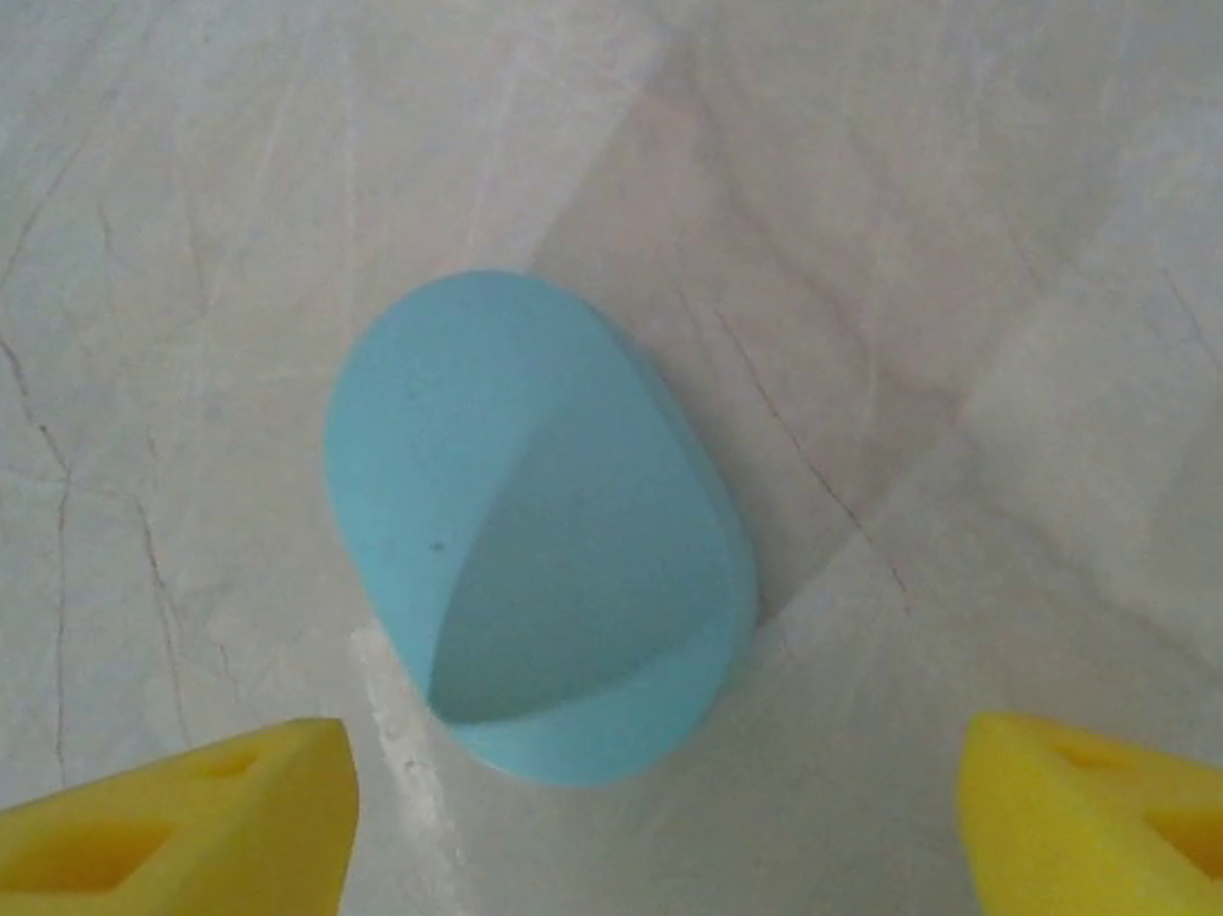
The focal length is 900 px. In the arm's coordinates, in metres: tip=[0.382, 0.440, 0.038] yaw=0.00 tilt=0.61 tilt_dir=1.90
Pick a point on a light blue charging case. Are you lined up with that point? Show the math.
Light blue charging case: pixel (546, 539)
Where the gripper would land if lowered vertically: (653, 764)
Offset right in the picture ≈ -0.010 m
Offset up in the picture ≈ 0.023 m
Picture right, in the arm's axes = (cos(yaw), sin(yaw)) = (cos(0.00), sin(0.00)) = (1.000, 0.000)
Picture up, in the arm's axes = (-sin(yaw), cos(yaw)) = (0.000, 1.000)
Move = offset right · picture right + offset up · picture up = -0.010 · (1.000, 0.000) + 0.023 · (0.000, 1.000) = (-0.010, 0.023) m
New position = tip + move = (0.382, 0.440) + (-0.010, 0.023) = (0.372, 0.463) m
Length of the move = √((-0.010)² + 0.023²) = 0.025 m
Lined up (within 0.02 m)? 0.025 ≥ 0.02, so no
